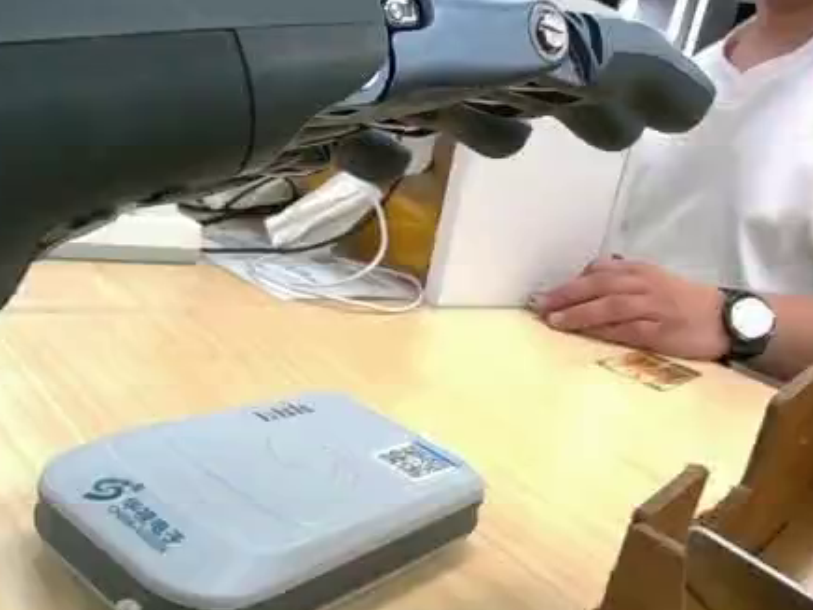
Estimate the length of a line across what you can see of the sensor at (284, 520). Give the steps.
True size ≈ 12.6 cm
Edge pixels: (66, 564), (481, 481)
Apparent size = √((481 − 66)² + (564 − 481)²) = 423 px
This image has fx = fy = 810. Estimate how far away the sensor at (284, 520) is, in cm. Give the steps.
Depth = focal length × true size ÷ apparent size = 810 × 12.6 ÷ 423 = 24.1 cm
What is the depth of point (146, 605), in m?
0.195
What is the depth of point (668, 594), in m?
0.150
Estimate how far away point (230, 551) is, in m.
0.205
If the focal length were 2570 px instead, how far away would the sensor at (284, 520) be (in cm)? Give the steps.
Depth = focal length × true size ÷ apparent size = 2570 × 12.6 ÷ 423 = 76.6 cm
